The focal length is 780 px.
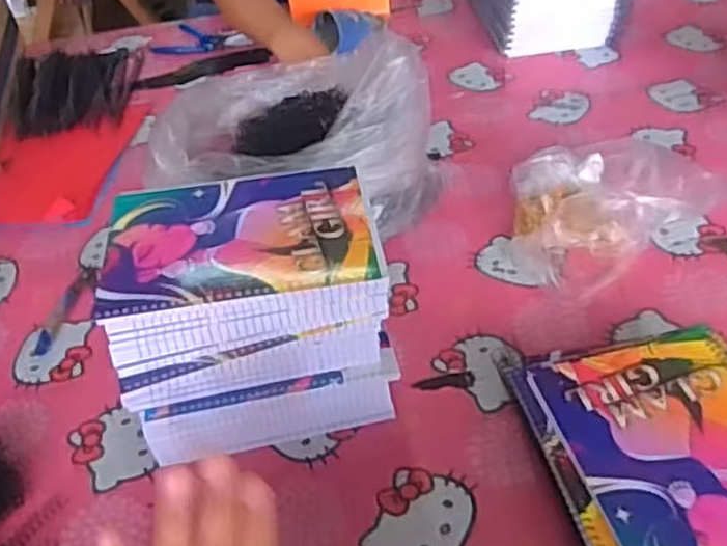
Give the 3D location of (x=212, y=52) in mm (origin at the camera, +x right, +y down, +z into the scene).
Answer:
(-241, -350, 1201)

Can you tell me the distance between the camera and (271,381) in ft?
1.971

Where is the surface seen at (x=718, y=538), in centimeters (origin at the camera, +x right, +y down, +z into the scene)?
(22.2, 16.5, 51.4)

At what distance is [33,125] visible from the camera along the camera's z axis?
1044mm

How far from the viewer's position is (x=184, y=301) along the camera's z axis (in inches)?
20.55

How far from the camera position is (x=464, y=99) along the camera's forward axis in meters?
1.035

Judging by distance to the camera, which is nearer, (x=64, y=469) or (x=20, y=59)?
(x=64, y=469)

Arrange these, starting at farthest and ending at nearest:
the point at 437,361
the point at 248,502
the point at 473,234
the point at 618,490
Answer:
the point at 473,234
the point at 437,361
the point at 618,490
the point at 248,502

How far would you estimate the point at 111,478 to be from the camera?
63.9 centimetres

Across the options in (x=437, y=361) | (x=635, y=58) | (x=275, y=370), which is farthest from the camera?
(x=635, y=58)

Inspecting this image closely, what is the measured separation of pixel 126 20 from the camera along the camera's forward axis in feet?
8.009

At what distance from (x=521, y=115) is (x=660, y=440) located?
1.753 feet

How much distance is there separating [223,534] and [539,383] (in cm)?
30.8

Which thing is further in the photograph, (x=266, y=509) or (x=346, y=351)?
(x=346, y=351)

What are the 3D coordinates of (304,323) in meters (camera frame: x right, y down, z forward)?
(-0.043, 0.035, 0.558)

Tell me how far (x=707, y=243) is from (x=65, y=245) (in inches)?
26.78

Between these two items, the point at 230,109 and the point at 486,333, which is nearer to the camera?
the point at 486,333

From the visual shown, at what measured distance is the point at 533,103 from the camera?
1.017 metres

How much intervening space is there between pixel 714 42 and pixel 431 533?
33.86 inches

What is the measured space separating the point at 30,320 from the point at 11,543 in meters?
0.255

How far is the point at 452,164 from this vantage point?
920 mm

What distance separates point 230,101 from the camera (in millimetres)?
882

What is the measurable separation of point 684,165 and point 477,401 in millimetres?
324
